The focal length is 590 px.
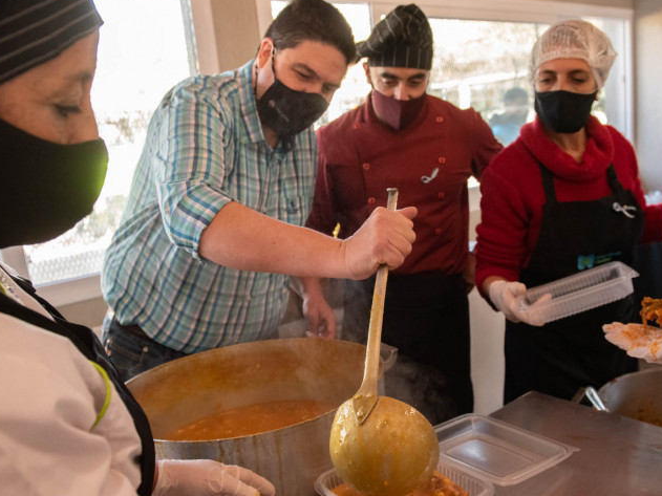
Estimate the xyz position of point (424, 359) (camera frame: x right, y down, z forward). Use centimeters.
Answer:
(37, 44, 230)

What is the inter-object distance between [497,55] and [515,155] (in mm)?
2608

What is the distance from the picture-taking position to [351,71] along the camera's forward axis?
11.7ft

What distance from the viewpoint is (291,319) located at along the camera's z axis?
2.05 metres

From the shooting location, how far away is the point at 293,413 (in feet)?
4.90

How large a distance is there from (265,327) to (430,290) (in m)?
0.80

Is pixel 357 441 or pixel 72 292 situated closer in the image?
pixel 357 441

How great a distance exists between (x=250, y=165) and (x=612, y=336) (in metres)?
1.02

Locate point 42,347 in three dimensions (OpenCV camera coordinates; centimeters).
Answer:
(-27, 9, 56)

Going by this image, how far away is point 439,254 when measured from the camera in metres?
2.24

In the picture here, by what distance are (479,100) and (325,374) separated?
3338mm

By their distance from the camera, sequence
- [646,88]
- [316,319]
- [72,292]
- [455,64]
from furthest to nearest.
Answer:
[646,88] → [455,64] → [72,292] → [316,319]

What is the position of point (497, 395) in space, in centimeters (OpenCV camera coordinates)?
(96, 85, 334)

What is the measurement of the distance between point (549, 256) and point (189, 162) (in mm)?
1252

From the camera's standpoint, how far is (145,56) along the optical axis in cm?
270

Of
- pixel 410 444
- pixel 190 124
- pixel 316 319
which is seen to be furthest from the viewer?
pixel 316 319

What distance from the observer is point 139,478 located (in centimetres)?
69

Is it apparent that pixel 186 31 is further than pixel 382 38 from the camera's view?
Yes

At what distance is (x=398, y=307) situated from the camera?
2252mm

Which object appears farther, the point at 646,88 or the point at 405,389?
the point at 646,88

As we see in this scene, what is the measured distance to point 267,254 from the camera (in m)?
1.18

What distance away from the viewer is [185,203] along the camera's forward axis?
124cm

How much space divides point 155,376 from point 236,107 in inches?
26.9
